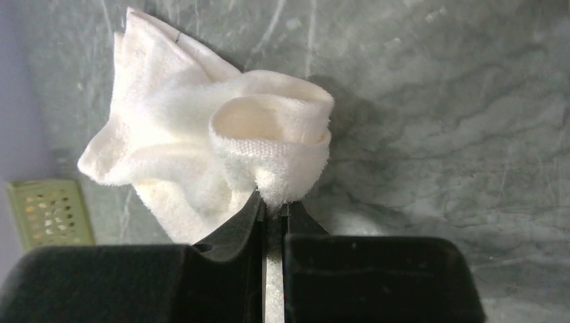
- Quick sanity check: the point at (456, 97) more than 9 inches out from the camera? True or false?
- false
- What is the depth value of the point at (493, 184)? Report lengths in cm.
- 10.2 centimeters
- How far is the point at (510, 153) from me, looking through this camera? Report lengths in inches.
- 3.8 inches
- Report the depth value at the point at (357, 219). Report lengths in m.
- 0.143 meters
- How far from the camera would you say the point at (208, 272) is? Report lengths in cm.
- 4.1 centimeters
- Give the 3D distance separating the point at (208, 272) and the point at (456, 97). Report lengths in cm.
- 10.3 centimeters
